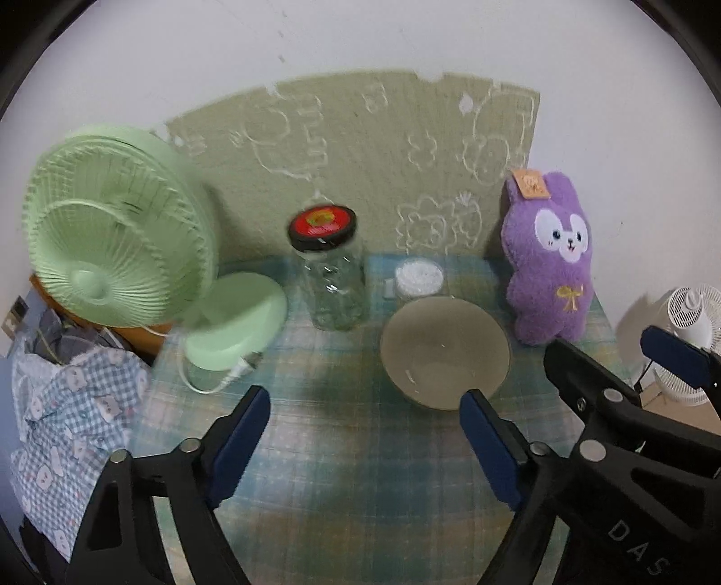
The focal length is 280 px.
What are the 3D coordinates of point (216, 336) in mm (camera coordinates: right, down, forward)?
(-195, 30, 330)

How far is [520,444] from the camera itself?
0.232ft

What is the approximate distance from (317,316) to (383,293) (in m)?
0.102

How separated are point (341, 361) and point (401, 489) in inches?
6.29

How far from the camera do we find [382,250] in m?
0.417

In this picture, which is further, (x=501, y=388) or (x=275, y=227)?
(x=275, y=227)

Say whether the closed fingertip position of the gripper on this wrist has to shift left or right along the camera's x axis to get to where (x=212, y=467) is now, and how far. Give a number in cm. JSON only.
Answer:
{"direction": "left", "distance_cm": 4.4}

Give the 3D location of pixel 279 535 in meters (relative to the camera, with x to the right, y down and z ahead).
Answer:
(-0.082, 0.215, 0.196)

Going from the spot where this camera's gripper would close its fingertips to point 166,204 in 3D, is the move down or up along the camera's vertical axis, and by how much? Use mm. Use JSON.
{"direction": "up", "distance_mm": 105}

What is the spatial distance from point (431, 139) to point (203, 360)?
1.316 feet

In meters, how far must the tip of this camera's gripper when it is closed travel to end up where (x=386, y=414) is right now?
0.162

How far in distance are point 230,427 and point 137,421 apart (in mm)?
348

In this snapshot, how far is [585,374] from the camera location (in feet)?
0.240

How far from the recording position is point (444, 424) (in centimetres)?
26.2

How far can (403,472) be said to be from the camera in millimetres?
234

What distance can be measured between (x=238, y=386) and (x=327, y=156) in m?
0.305

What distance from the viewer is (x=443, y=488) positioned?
21.9 cm

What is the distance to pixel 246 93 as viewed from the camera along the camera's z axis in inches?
9.08

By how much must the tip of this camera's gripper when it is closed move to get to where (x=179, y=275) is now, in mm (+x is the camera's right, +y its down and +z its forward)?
(-141, -65, 46)

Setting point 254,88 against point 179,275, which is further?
point 254,88

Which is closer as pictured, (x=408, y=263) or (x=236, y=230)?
(x=408, y=263)

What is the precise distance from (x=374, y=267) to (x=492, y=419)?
33.6cm

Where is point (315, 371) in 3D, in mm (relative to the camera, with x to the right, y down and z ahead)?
(-56, 67, 314)

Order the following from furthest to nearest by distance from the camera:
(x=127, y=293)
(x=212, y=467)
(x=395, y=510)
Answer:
(x=395, y=510), (x=127, y=293), (x=212, y=467)

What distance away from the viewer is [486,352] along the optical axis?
0.831 ft

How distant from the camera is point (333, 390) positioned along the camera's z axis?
11.67 inches

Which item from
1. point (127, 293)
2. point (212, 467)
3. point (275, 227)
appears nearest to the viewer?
point (212, 467)
